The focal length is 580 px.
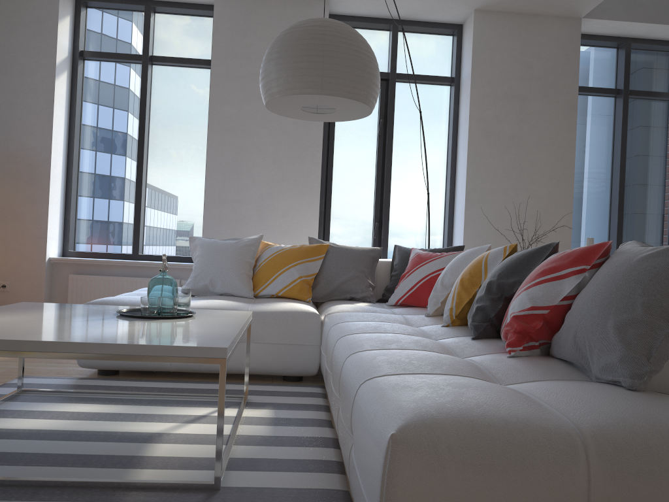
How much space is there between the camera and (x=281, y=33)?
9.02ft

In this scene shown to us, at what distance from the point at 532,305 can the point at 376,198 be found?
3.66m

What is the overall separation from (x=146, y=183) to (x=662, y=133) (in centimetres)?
510

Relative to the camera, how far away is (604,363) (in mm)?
1564

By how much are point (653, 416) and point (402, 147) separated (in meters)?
4.57

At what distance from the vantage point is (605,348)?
157 cm

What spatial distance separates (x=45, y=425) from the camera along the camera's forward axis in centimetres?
229

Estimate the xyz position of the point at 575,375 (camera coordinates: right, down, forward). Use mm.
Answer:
(705, 364, 1697)

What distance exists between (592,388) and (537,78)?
14.4 feet

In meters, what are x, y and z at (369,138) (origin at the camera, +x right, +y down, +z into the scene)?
(0.34, -1.09, 5.60)

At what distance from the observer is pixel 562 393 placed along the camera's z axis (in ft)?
4.65

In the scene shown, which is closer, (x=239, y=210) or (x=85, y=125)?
(x=239, y=210)

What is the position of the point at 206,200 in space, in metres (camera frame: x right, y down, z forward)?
(-1.11, -0.43, 5.02)

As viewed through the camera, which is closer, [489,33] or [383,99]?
[489,33]

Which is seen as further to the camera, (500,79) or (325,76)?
(500,79)

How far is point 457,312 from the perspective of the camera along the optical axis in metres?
2.69

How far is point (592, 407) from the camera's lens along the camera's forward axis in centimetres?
130

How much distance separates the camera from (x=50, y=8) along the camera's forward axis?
493cm

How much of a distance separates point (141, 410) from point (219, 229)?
2.62m

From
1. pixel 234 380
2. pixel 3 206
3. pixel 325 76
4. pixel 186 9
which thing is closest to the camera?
pixel 325 76

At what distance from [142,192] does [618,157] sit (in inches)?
180

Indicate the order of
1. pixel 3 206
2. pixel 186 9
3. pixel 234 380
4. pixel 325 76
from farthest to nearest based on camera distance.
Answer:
pixel 186 9 → pixel 3 206 → pixel 234 380 → pixel 325 76

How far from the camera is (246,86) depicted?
5.05 metres
